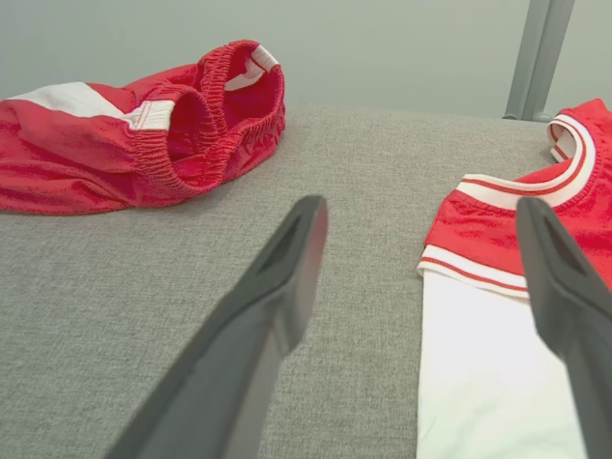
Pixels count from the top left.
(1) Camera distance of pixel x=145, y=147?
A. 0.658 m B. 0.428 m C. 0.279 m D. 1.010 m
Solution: C
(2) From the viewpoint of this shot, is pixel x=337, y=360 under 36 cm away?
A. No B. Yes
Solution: B
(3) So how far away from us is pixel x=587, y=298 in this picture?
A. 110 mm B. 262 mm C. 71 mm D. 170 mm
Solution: C
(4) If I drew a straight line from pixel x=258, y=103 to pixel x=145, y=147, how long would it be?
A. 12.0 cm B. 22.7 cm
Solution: A
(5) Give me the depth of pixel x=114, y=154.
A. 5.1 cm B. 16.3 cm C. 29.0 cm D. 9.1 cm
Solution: C
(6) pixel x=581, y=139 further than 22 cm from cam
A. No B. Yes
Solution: B
